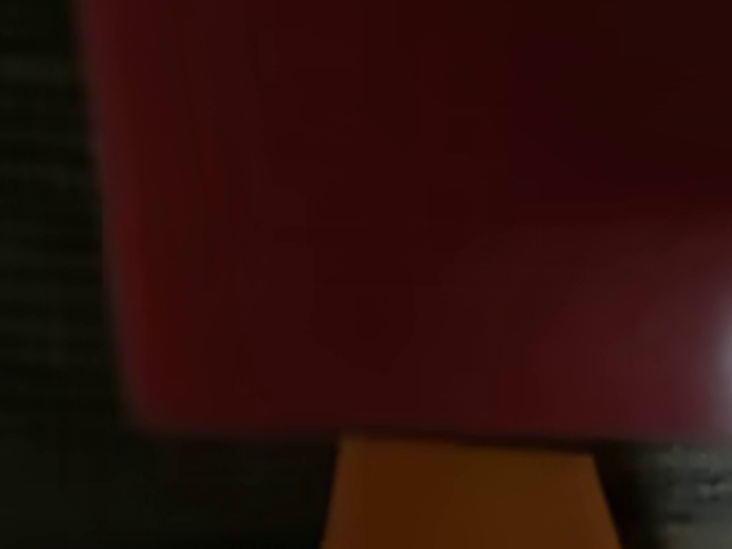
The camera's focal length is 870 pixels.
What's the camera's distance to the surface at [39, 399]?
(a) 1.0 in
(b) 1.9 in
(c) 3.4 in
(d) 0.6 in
(c) 3.4 in
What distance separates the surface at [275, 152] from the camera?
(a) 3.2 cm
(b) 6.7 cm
(b) 6.7 cm
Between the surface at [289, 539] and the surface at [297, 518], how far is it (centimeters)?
0.3 cm
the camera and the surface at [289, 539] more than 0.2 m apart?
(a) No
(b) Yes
(a) No
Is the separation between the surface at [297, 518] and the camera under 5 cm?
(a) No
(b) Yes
(a) No
